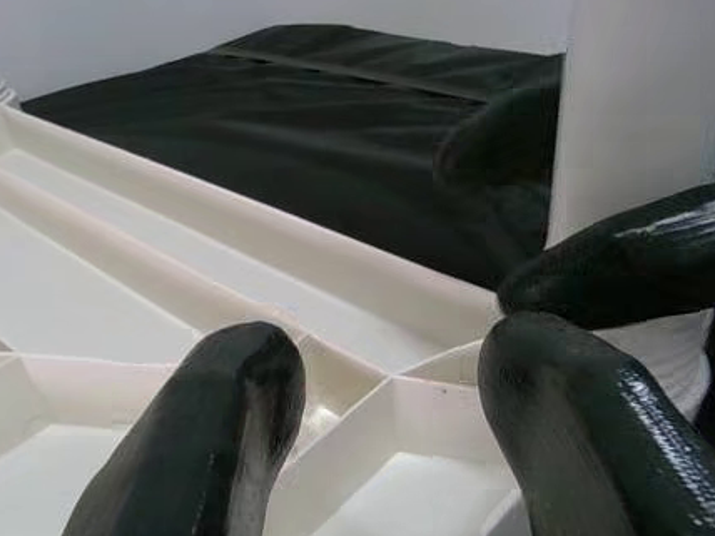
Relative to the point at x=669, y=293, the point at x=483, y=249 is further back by fourteen centimetres.
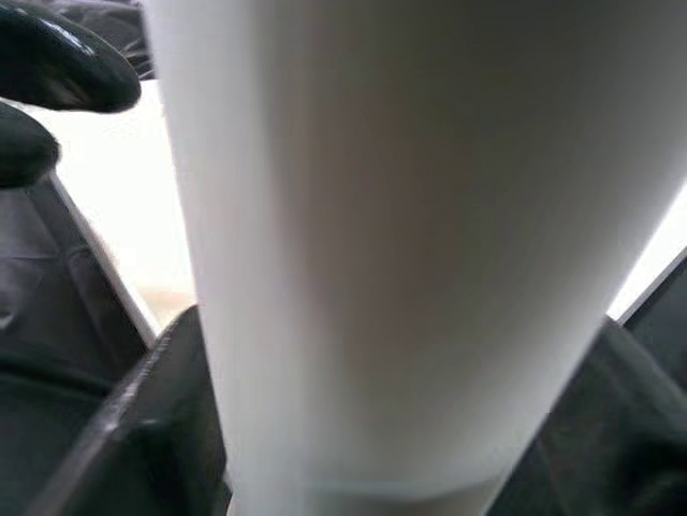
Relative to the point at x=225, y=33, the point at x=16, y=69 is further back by seven centimetres.
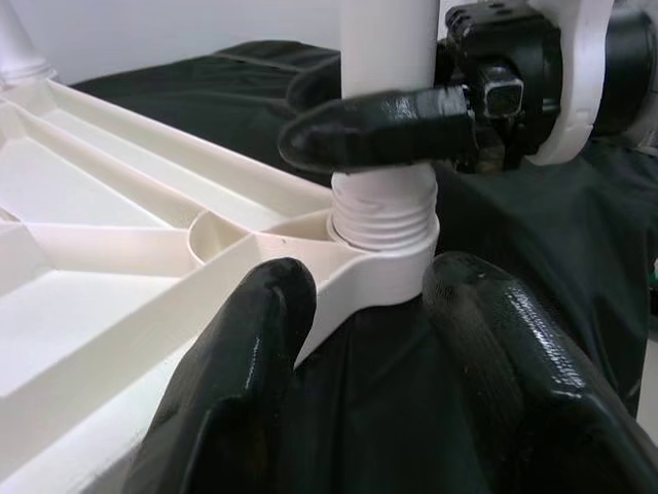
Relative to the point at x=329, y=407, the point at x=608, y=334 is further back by three centimetres.
